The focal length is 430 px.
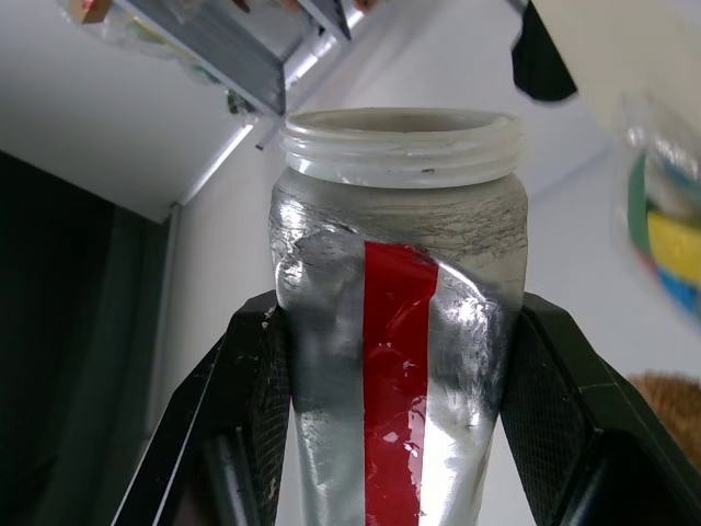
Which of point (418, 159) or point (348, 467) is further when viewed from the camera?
point (348, 467)

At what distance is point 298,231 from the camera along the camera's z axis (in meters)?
0.071

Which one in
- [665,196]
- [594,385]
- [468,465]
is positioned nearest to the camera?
[594,385]

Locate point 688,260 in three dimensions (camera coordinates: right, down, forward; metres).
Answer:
(0.182, -0.003, 0.229)

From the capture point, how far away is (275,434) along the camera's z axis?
76mm

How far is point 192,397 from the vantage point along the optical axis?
0.064 meters

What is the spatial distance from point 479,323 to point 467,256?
1.2 centimetres

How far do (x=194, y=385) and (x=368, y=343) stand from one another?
0.094 feet

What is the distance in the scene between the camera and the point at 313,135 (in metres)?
0.067

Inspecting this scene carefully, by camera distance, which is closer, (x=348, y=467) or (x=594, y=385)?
(x=594, y=385)

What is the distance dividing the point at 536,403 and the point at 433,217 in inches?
1.43

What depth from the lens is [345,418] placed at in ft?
0.269

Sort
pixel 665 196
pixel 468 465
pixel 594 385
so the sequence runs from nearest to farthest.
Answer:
pixel 594 385 → pixel 468 465 → pixel 665 196

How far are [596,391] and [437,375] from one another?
0.025m

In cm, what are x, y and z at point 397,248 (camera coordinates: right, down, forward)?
(0.7, -0.3, 6.7)

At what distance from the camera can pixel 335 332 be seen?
0.075m

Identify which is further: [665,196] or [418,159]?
[665,196]

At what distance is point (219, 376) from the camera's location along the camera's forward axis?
6.7 cm

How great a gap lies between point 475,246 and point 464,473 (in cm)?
5.0

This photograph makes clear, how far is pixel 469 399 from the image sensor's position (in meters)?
0.078

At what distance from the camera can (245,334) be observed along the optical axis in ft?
0.247

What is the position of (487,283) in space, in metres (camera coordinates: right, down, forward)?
(0.022, 0.003, 0.069)
